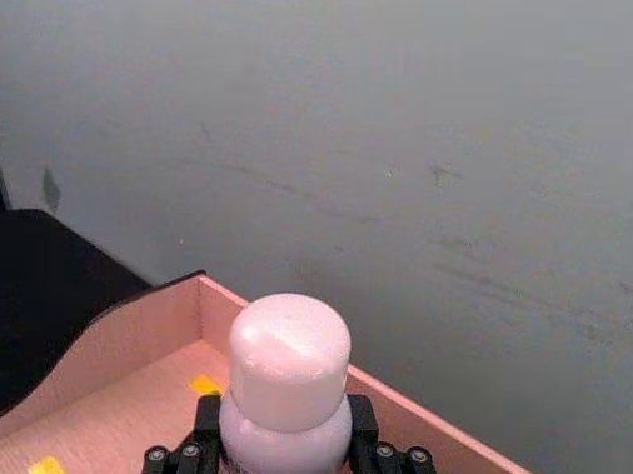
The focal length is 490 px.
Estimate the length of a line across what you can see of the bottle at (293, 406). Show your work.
Physical size ≈ 3.8 cm
Opposite edges: (220, 408), (347, 406)
Apparent size = √((347 − 220)² + (408 − 406)²) = 127 px
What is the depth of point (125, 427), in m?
0.292
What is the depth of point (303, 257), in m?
0.401
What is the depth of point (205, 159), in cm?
45.1
